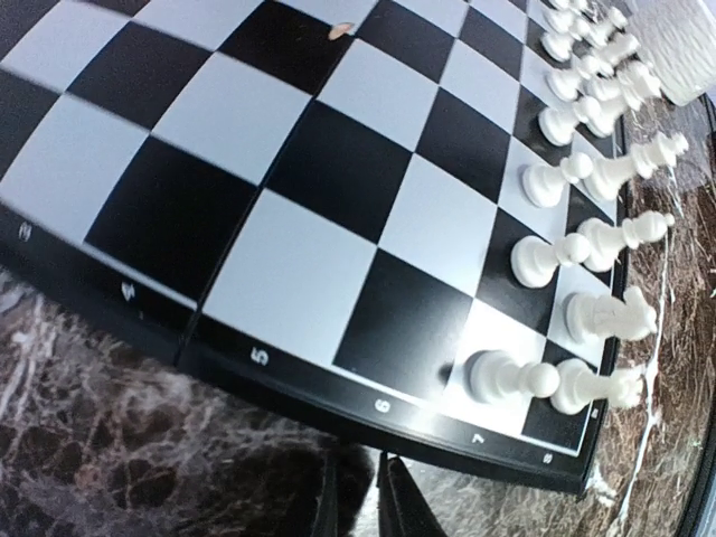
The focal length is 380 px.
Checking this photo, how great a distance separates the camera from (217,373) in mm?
83

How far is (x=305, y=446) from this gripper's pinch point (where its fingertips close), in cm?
1.6

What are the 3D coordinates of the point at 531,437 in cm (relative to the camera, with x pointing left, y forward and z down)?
(-5.7, 10.2, 5.2)

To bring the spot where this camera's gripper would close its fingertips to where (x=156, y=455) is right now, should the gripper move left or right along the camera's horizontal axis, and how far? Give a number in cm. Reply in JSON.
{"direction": "left", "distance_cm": 5.2}

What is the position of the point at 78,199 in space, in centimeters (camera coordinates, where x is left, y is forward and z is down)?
(6.8, 8.0, -1.8)

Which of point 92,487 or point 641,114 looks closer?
point 92,487

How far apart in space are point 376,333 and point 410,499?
0.134 ft

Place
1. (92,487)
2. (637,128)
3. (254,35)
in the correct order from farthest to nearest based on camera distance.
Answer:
(637,128), (254,35), (92,487)

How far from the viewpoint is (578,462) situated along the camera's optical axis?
106mm

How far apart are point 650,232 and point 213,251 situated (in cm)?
13.3

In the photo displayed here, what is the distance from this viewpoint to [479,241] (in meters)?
0.109

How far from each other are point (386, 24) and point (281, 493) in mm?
155

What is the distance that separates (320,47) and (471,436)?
12.5 cm

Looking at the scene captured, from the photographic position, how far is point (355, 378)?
0.297 feet

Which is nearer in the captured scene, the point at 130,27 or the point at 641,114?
the point at 130,27

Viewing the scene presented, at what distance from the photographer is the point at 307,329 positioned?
9.0 cm

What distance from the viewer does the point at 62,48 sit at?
0.273 ft

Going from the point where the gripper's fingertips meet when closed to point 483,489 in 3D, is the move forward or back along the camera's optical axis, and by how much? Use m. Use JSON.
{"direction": "forward", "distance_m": 0.018}

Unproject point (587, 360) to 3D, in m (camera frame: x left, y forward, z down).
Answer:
(-0.084, 0.114, 0.032)

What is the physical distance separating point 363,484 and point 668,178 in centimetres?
28.3

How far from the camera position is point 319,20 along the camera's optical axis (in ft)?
0.364

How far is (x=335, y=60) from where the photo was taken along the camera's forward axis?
0.109 m

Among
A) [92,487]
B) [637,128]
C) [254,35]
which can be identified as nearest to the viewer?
[92,487]

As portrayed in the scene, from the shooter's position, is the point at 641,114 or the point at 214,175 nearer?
the point at 214,175

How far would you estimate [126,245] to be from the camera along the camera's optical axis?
82mm

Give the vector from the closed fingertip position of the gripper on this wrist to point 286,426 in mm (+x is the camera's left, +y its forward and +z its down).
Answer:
(19, 3, -12)

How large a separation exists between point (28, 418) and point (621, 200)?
9.02 inches
